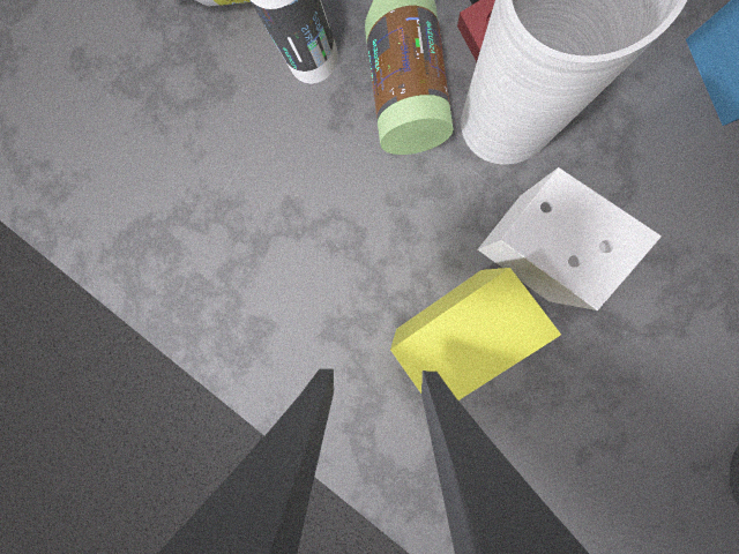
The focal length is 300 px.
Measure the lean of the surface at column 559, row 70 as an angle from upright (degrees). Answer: about 0 degrees
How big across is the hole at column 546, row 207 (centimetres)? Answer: about 0.7 centimeters
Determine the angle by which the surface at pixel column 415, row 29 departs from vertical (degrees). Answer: about 75 degrees
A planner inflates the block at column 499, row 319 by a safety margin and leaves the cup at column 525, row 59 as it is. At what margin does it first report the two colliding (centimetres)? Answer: about 8.2 centimeters
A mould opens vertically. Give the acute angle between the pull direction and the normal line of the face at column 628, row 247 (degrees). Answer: about 0 degrees
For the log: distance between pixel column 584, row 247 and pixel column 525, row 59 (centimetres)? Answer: about 10.1 centimeters
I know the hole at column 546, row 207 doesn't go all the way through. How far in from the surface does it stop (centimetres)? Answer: about 0.9 centimeters
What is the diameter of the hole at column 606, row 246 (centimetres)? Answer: about 0.7 centimeters
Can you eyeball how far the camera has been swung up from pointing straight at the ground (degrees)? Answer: about 8 degrees
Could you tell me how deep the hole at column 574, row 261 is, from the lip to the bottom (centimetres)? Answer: about 0.4 centimeters
